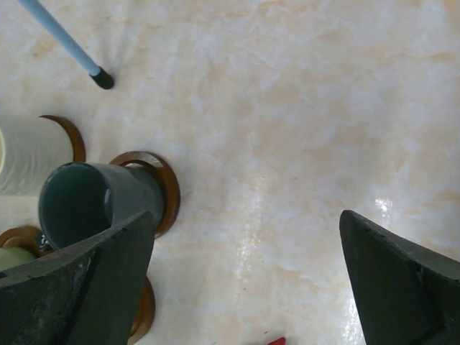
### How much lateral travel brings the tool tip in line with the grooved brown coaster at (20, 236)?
Maybe 31.1 cm left.

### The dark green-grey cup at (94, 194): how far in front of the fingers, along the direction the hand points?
That'd be 12.7 cm.

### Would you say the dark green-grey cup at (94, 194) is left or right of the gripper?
My answer: left.

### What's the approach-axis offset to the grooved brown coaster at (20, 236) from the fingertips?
The grooved brown coaster at (20, 236): 12.4 cm.

